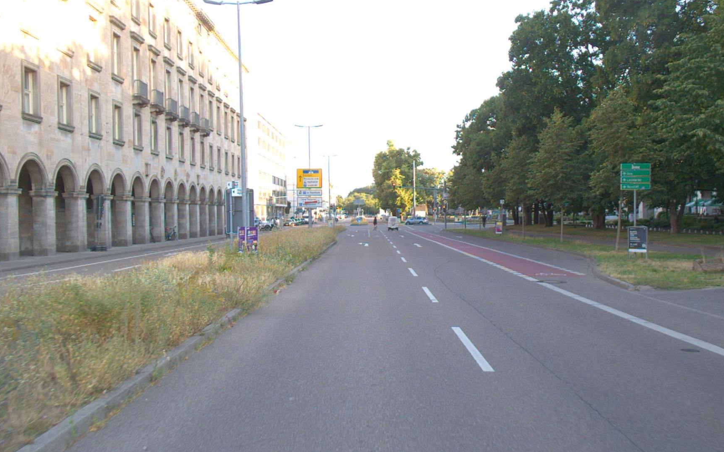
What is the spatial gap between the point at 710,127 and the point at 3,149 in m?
27.7

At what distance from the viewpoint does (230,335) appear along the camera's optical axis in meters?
9.21

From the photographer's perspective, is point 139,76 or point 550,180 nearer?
point 550,180

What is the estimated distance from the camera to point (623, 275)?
17.6 metres

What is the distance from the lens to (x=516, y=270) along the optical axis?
70.3 ft

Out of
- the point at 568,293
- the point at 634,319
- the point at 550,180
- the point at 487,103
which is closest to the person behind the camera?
the point at 634,319

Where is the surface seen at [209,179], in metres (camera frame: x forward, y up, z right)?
(67.73, 4.47, -15.17)

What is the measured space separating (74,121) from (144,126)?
11.6 m

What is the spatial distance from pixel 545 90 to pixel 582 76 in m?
2.87

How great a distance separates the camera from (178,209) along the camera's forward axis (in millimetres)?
59224

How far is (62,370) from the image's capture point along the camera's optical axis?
17.9 feet

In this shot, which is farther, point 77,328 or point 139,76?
point 139,76

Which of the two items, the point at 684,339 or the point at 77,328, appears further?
the point at 684,339

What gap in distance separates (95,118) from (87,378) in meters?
37.9

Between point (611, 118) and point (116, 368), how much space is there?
27.8 metres

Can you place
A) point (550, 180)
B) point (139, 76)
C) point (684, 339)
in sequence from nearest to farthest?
point (684, 339) → point (550, 180) → point (139, 76)

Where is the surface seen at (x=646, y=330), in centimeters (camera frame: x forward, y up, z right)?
(978, -145, 416)

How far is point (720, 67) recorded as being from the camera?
19899 mm

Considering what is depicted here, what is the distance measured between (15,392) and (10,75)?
29.5 m

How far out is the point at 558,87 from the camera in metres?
48.9

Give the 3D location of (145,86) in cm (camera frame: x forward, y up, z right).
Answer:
(4715, 922, -1500)

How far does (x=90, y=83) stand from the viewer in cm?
3894

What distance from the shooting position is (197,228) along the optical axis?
63.0m
